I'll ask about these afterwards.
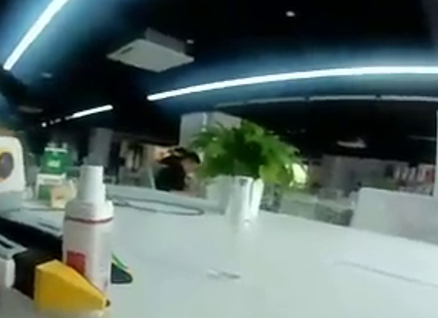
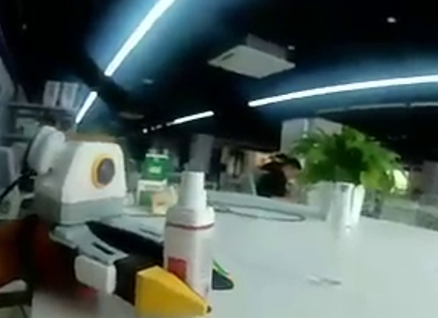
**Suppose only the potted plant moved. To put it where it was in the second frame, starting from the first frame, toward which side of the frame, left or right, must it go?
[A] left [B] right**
B

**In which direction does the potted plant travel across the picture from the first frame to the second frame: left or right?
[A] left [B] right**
B

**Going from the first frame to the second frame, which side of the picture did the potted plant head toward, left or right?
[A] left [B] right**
B

